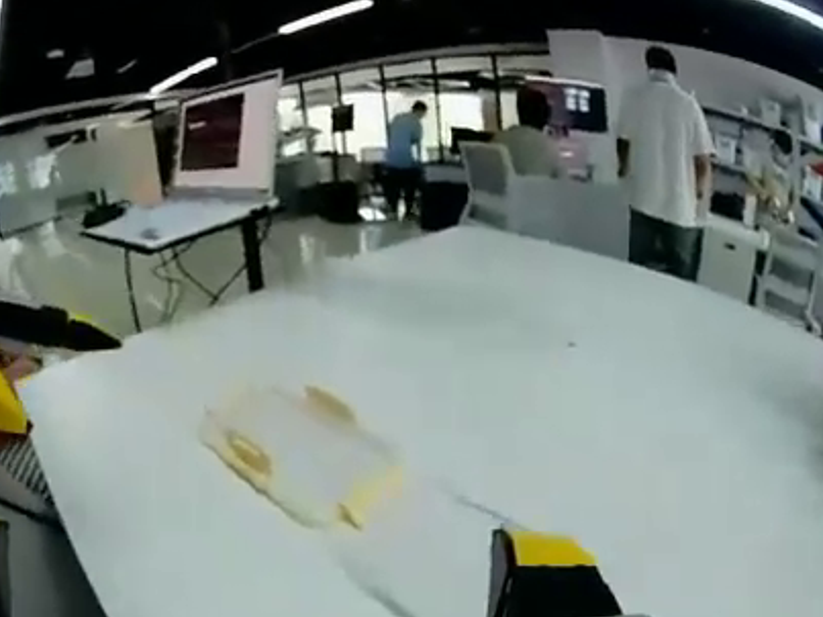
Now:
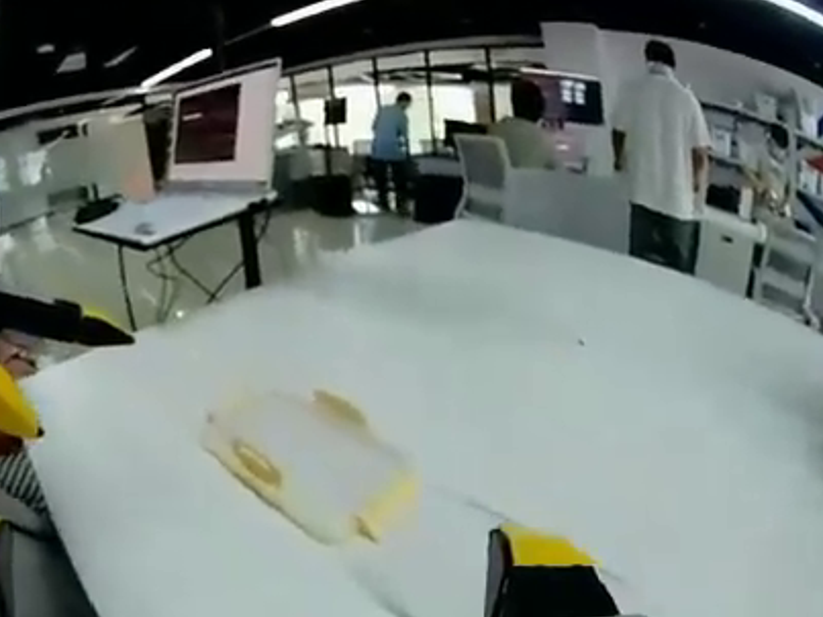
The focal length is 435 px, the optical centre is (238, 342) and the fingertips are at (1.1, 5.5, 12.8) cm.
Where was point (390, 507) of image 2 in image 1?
[375, 494]
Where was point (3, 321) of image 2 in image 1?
out of view
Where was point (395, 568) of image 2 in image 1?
[383, 558]
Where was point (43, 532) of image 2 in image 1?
[46, 517]
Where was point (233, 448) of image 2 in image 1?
[228, 440]
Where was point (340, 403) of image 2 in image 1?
[329, 398]
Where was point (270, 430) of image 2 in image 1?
[264, 424]
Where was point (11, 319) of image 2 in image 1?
out of view
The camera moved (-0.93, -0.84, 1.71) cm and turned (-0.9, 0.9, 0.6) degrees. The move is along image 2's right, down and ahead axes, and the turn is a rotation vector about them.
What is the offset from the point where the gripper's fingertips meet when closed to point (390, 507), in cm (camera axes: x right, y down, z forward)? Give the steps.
Same point in image 1: (375, 494)
Lens distortion: too large to triangulate
Depth by eye ≈ 28.8 cm
Right of the camera ≈ 11.1 cm
Down from the camera ≈ 12.0 cm
Offset = (right, down, depth) − fingertips = (11.1, 12.0, 28.8) − (1.1, 5.5, 12.8) = (10.0, 6.5, 16.0) cm
If I closed now, would that point be between the fingertips? no
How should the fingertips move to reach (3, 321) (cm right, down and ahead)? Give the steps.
Same point in image 1: out of view, so can't triangulate
Depth by eye ≈ 28.4 cm
Right of the camera ≈ -17.2 cm
Down from the camera ≈ -1.5 cm
Offset = (right, down, depth) − fingertips = (-17.2, -1.5, 28.4) − (1.1, 5.5, 12.8) = (-18.3, -7.0, 15.6) cm
If I closed now, would that point be between the fingertips? no
